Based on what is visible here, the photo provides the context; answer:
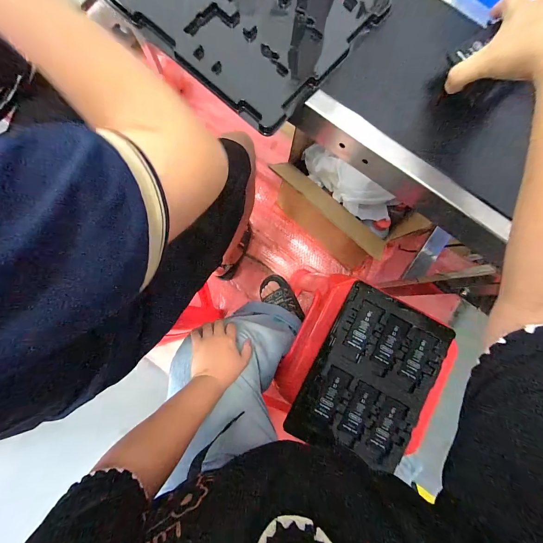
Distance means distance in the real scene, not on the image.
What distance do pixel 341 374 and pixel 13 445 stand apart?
5.046 ft

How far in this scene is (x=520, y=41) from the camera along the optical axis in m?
0.24

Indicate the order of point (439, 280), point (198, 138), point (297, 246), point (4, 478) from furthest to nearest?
point (4, 478), point (297, 246), point (439, 280), point (198, 138)

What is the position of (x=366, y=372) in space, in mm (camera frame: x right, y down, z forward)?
(192, 204, 537)

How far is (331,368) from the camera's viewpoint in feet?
1.77

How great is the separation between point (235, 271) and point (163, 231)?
0.85 m

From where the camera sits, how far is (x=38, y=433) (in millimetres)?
1251

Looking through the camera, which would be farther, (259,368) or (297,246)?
(297,246)

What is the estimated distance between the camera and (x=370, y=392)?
53.1 centimetres

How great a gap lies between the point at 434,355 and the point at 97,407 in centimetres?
164.9

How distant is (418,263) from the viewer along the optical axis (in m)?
0.69

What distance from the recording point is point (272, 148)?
1.13m

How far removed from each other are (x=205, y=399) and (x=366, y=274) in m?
0.74

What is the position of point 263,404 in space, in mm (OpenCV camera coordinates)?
(-16, 264, 525)

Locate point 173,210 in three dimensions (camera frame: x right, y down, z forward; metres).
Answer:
(-0.082, -0.051, 0.222)

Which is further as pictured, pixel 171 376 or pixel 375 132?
pixel 171 376

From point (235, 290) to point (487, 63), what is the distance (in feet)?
2.94

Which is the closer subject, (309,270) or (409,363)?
(409,363)

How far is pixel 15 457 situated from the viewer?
1183 mm

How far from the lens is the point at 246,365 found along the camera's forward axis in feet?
1.68

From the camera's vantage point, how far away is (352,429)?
0.51 meters

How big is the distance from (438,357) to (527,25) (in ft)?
1.64

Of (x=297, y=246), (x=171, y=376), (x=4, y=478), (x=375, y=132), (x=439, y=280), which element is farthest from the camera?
(x=4, y=478)
